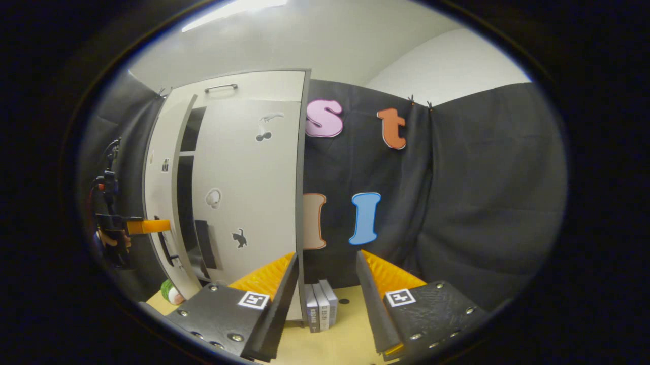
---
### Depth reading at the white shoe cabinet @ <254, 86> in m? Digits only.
0.359

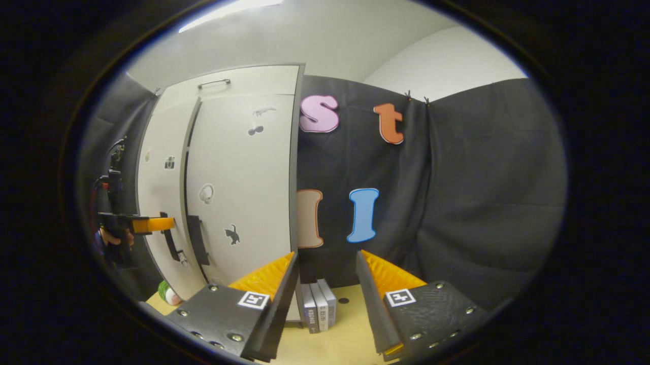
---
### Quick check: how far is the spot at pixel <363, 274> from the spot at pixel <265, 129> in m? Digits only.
0.382

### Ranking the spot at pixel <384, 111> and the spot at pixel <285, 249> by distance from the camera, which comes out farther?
spot at pixel <384, 111>

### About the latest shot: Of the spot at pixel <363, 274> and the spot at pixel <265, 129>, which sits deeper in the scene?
spot at pixel <265, 129>

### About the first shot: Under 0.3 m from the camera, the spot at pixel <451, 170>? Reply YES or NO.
NO

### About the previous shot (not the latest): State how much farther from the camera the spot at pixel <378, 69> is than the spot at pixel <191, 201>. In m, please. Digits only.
1.339

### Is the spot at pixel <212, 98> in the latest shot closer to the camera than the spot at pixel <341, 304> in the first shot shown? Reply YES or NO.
YES

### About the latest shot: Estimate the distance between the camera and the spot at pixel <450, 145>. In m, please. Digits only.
0.690

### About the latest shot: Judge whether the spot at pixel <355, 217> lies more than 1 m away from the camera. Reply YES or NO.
NO

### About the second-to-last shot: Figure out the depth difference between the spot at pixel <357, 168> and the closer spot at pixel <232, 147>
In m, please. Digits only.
0.411

